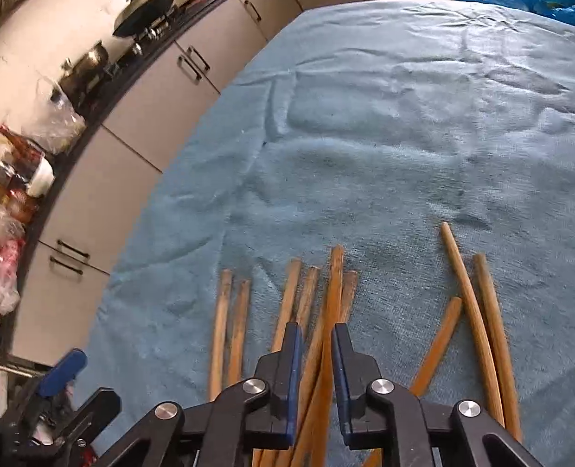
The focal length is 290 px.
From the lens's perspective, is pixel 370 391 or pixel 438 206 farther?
pixel 438 206

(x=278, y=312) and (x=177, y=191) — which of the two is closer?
(x=278, y=312)

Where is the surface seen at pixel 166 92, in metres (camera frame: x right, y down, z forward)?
(-0.427, -0.494, 0.843)

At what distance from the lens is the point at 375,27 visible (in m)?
0.28

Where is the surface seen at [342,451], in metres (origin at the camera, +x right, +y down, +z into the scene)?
(0.027, 0.113, 0.114)

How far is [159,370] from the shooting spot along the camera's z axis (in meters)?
0.19

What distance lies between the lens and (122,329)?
9.19 inches

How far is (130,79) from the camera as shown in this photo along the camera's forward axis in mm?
723

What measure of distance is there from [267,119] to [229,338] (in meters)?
0.20

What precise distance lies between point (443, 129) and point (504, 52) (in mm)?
146

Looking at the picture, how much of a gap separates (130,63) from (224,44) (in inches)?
15.38

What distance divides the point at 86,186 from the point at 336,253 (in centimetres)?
85.8

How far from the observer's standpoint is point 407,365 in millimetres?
122

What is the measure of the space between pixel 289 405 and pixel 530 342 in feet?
0.40

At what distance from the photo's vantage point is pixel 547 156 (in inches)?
4.89

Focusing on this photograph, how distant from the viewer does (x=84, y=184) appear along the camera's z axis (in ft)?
2.29

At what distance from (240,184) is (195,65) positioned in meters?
0.94

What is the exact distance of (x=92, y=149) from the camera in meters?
0.69

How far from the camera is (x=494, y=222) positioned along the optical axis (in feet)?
0.43

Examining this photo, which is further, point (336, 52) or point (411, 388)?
point (336, 52)

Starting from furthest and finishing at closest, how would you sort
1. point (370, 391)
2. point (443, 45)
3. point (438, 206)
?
point (443, 45) > point (438, 206) > point (370, 391)

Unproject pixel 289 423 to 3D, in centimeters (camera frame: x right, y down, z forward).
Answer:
(-0.1, 5.0, 6.4)

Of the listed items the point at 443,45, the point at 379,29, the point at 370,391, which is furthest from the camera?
the point at 379,29
